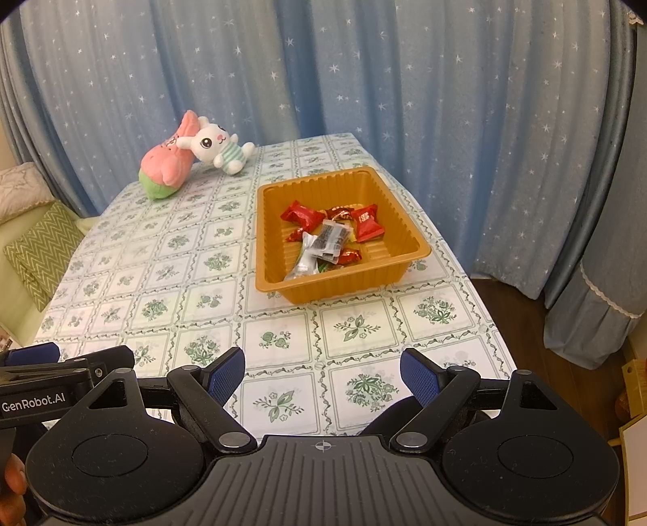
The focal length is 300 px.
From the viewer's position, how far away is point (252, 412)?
301 millimetres

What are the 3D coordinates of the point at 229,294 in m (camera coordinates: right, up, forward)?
(-0.135, -0.020, 0.431)

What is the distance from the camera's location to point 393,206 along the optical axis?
1.411ft

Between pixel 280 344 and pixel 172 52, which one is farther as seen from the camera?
pixel 172 52

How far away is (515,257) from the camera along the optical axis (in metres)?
1.173

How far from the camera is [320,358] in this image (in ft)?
1.118

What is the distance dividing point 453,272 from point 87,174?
5.301 ft

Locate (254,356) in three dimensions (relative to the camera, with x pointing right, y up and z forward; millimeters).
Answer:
(-80, -91, 353)

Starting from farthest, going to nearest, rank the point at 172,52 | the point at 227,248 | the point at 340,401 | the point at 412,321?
the point at 172,52 > the point at 227,248 > the point at 412,321 > the point at 340,401

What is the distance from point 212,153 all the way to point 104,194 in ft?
3.228

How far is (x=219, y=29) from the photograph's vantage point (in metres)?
0.681

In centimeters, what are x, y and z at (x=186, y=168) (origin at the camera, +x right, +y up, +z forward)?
(-35.0, 28.9, 69.4)

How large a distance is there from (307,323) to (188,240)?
0.326 meters

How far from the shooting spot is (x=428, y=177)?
3.239 ft

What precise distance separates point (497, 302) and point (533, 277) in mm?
219

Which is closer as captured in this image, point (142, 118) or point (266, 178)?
point (266, 178)

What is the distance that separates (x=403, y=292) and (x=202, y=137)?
2.008ft

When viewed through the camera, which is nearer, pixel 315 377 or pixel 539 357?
pixel 315 377

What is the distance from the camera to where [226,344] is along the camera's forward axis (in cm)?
37.0

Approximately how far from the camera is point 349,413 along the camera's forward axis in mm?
289

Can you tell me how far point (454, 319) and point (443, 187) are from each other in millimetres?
778

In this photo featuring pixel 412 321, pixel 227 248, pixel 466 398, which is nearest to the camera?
pixel 466 398

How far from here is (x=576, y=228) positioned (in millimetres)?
879
